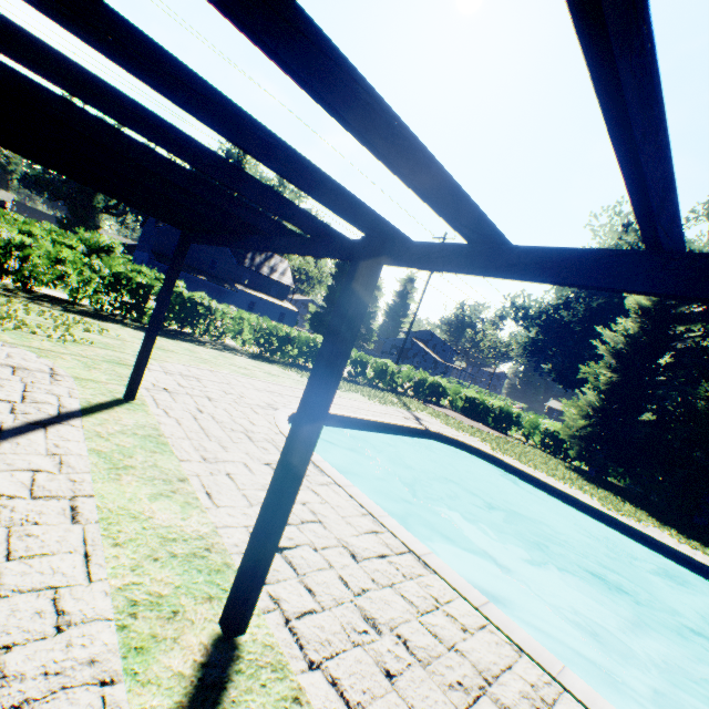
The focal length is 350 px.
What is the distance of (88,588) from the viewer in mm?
2523

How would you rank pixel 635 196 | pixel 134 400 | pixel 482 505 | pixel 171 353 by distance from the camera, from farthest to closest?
pixel 482 505, pixel 171 353, pixel 134 400, pixel 635 196

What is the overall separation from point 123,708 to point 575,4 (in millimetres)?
3320

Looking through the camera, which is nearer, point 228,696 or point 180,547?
point 228,696

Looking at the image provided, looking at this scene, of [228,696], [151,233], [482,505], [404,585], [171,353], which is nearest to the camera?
[228,696]

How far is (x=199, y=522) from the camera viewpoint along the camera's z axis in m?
3.68

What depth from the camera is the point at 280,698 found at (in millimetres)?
2283

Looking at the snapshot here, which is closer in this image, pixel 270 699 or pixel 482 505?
pixel 270 699

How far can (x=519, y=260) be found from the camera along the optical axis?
5.62ft

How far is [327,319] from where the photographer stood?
163ft

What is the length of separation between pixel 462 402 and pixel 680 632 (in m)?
18.7

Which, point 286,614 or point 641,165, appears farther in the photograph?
point 286,614

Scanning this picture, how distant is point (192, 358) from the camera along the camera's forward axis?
11.2 m

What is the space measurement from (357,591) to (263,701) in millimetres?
1438

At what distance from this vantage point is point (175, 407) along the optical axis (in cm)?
658

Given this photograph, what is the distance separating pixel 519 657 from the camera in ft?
11.3

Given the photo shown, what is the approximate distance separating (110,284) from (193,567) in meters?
12.8

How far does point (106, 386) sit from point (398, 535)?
561cm

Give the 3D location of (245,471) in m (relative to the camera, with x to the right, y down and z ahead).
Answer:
(-1.58, 1.69, 5.12)

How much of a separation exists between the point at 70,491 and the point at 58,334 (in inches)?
270

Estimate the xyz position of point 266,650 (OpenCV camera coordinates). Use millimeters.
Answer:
(-637, 2144, 2564)

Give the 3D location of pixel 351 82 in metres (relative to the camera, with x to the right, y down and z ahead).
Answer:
(-0.01, -0.94, 1.22)

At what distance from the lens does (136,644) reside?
90.0 inches
